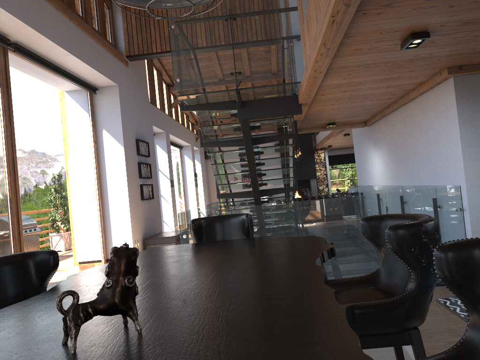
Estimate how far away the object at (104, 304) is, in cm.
112.6
